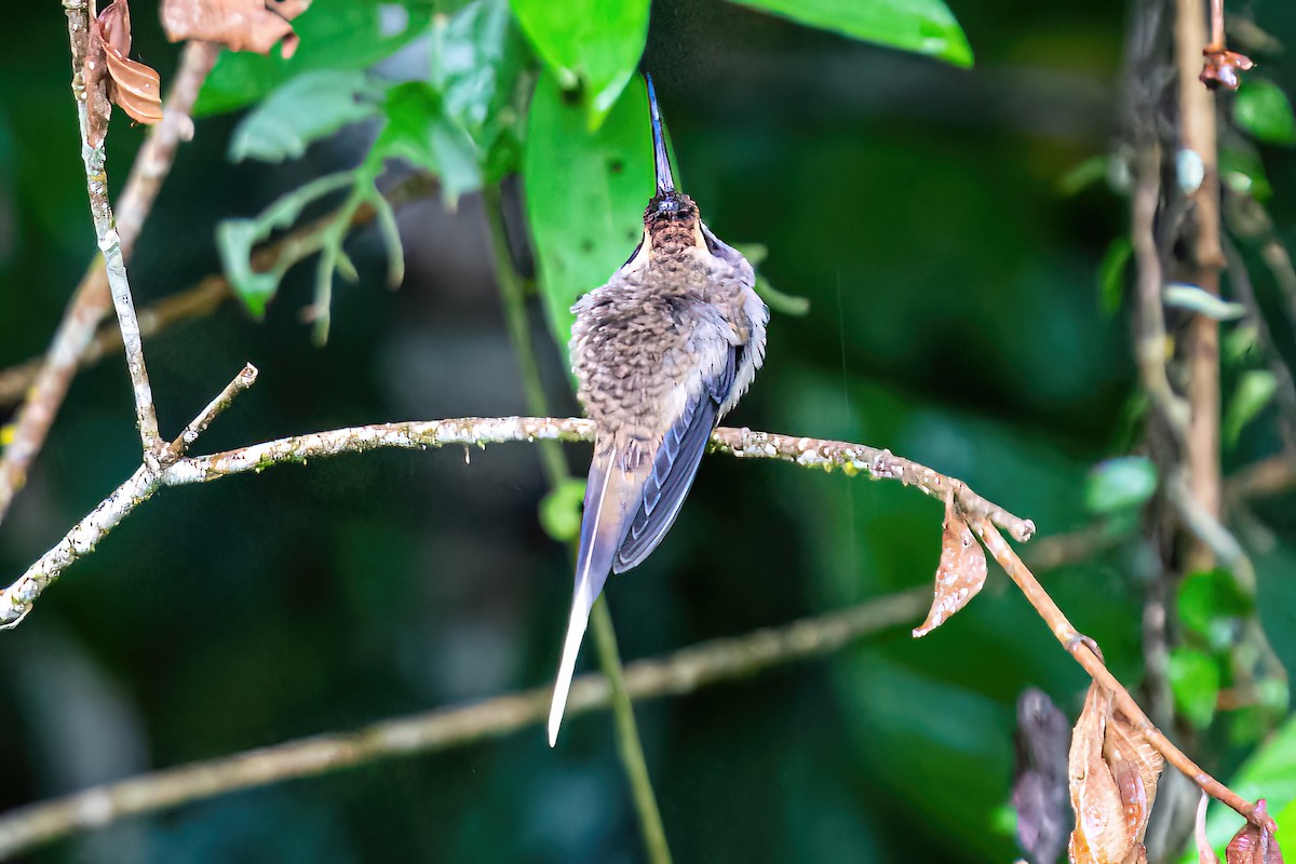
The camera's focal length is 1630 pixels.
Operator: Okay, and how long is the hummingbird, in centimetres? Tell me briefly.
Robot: 14.8 centimeters end to end.
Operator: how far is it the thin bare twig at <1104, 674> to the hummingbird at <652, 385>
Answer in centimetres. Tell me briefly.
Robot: It's about 11.3 centimeters.
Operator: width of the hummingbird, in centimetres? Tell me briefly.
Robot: 3.7 centimeters wide.
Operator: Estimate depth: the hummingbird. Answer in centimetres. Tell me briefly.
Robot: Roughly 35.9 centimeters.
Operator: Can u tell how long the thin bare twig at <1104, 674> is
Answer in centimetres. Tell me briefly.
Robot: I'd guess 8.7 centimeters.
